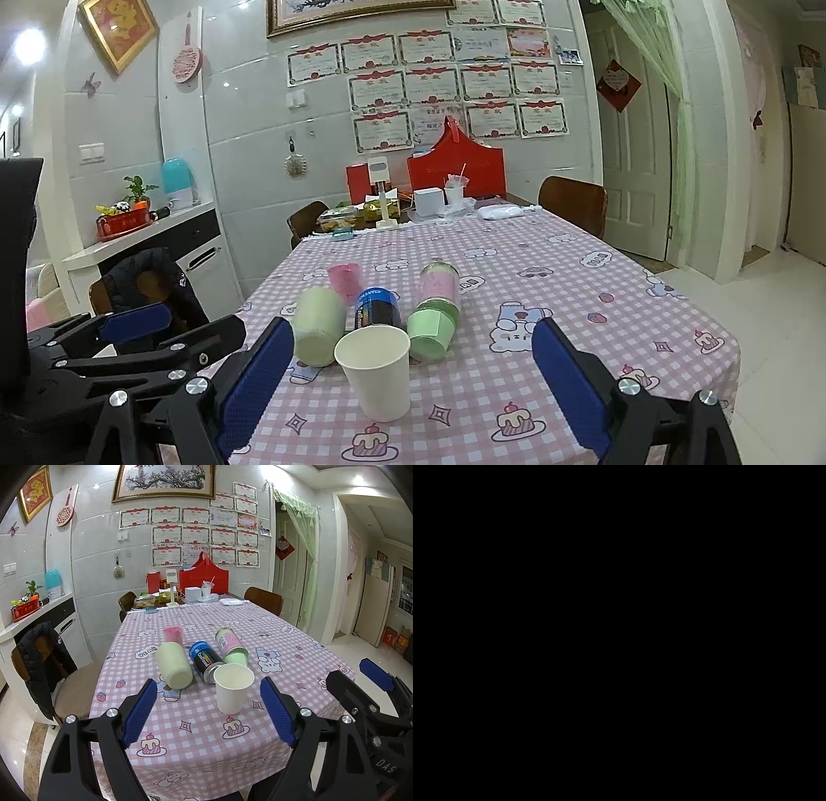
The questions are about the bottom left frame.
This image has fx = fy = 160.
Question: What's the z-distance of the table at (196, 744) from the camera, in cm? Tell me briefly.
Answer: Maybe 23.2 centimetres.

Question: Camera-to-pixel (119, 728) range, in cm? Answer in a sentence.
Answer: It's 6.5 centimetres away.

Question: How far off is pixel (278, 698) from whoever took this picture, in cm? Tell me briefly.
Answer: Roughly 8.5 centimetres.

